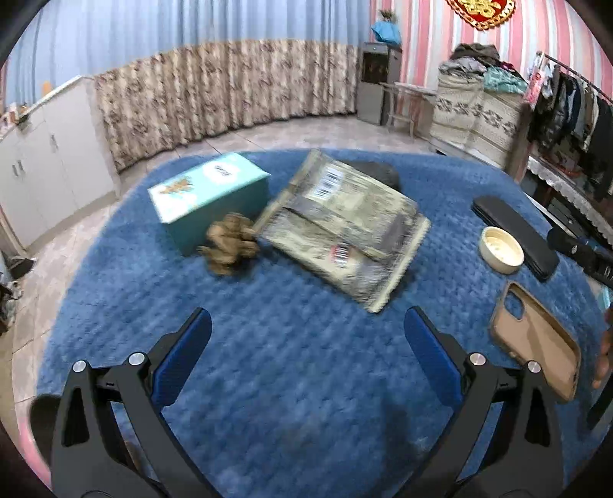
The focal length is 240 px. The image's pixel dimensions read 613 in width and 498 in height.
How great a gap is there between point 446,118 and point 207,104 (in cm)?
214.2

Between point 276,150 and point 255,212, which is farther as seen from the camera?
point 276,150

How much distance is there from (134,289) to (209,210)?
102 millimetres

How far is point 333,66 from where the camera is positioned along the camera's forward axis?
215.2 cm

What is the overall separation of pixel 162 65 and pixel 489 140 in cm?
277.2

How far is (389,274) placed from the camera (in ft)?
0.563

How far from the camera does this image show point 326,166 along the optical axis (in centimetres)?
20.7

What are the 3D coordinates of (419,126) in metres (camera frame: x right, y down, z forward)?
(1.241, -1.284, 2.162)

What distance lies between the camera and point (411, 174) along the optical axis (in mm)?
316

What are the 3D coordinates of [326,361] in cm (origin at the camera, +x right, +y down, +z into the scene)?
(1.3, 7.6, 14.1)

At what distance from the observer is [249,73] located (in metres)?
1.795

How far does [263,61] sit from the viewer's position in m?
1.781

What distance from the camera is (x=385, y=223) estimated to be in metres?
0.184

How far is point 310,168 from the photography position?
211mm

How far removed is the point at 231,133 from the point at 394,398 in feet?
7.943

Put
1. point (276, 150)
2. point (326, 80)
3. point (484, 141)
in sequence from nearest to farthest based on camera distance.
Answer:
point (276, 150) → point (484, 141) → point (326, 80)

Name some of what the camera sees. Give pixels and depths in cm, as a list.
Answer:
- crumpled brown paper wad (229,245): 18.6 cm
- flat worn plastic package (345,229): 18.9 cm
- lid (500,249): 20.7 cm
- blue rug (306,363): 14.0 cm
- teal box (207,195): 19.6 cm

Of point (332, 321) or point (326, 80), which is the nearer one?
point (332, 321)
